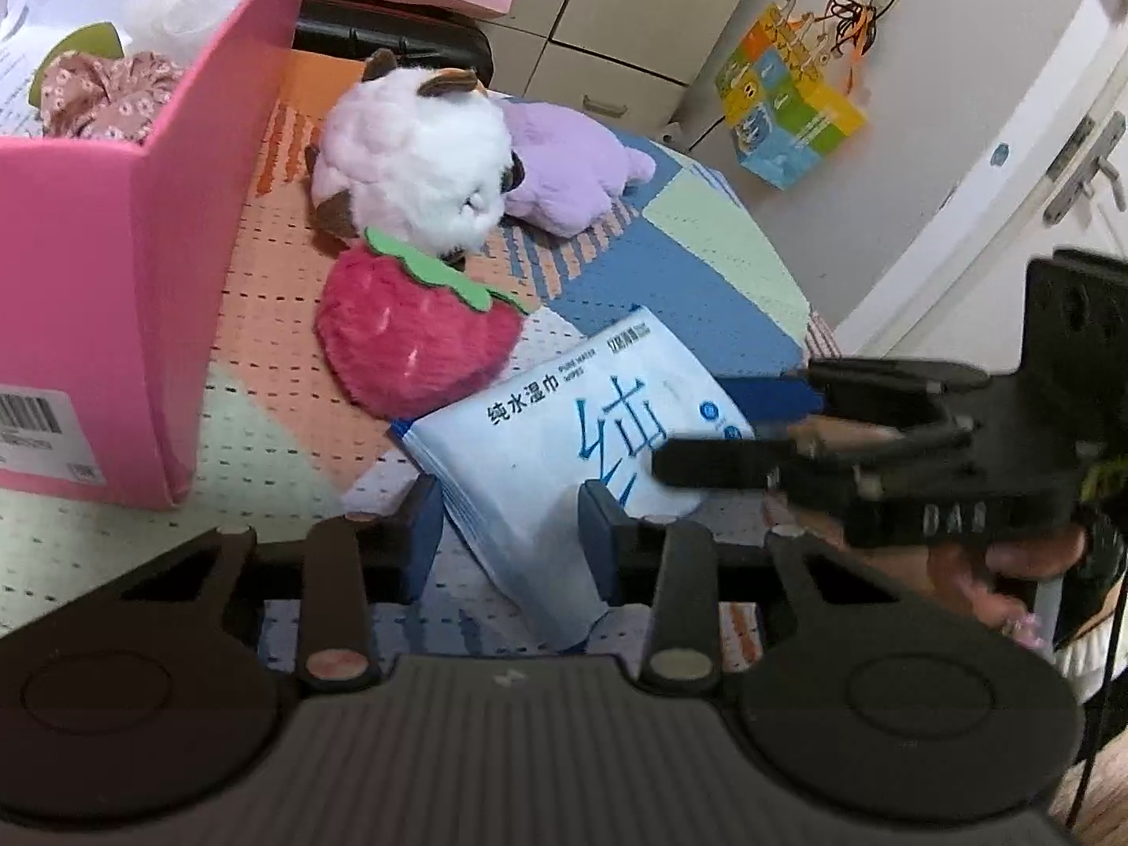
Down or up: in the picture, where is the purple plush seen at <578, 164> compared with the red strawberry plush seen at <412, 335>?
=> up
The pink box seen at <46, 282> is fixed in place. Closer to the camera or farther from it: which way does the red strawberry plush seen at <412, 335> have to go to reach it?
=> closer
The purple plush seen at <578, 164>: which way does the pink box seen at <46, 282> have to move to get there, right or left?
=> right
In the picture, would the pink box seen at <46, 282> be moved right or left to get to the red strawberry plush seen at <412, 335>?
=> right
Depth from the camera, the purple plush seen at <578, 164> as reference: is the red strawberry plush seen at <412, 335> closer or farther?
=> closer
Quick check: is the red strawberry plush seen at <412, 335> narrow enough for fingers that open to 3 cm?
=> no
